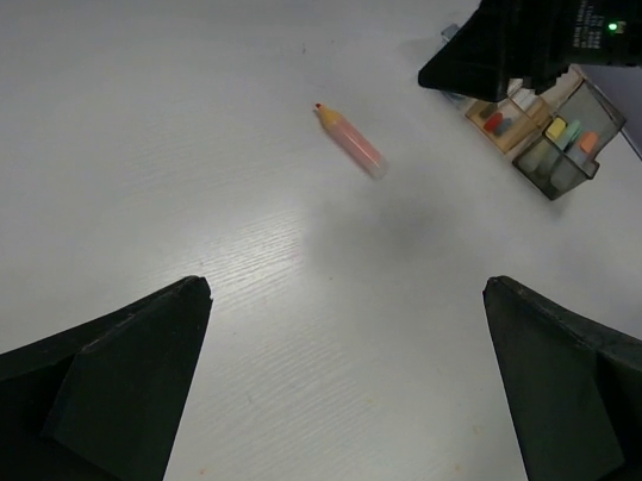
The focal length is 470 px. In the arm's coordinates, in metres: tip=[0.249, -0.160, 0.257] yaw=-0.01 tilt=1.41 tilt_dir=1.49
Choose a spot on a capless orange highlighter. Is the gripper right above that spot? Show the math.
Capless orange highlighter: at (343, 132)
Spot straight below the gripper: (236, 403)
Gap right in the picture ≈ 0.073 m
Gap up in the picture ≈ 0.272 m
Picture right, in the arm's axes = (cos(yaw), sin(yaw)) = (cos(-0.01), sin(-0.01)) = (1.000, -0.010)
Picture up, in the arm's axes = (-sin(yaw), cos(yaw)) = (0.010, 1.000)
Move = gap right × picture right + gap up × picture up = 0.073 × (1.000, -0.010) + 0.272 × (0.010, 1.000) = (0.076, 0.271) m
New position = tip + move = (0.249, -0.160) + (0.076, 0.271) = (0.325, 0.111) m
Distance to move = √(0.076² + 0.271²) = 0.281 m
Lined up (within 0.02 m)? 0.281 ≥ 0.02, so no
